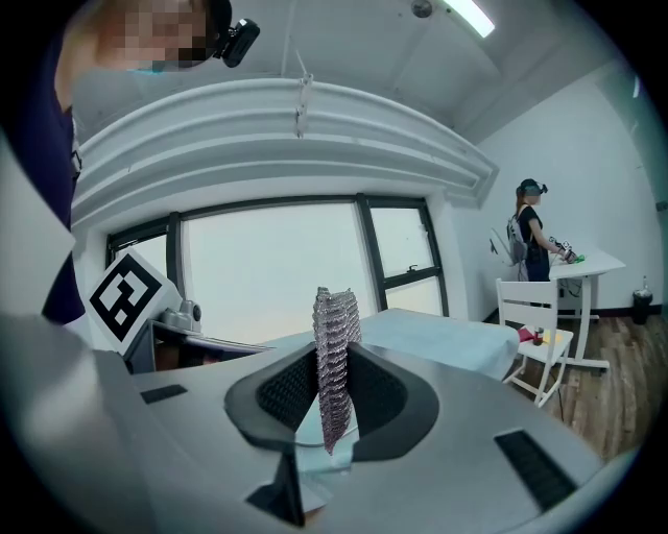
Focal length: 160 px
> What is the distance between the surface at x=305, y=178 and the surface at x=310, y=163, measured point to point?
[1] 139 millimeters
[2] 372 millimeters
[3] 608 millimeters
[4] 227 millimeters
1
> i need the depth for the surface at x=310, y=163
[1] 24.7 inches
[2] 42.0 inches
2
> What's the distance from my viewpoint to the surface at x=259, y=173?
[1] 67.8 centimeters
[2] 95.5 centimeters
2
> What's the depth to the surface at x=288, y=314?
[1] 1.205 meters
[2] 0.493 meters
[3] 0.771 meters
1
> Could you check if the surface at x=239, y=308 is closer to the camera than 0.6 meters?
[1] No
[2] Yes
1
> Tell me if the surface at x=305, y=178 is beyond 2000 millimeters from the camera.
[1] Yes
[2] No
2
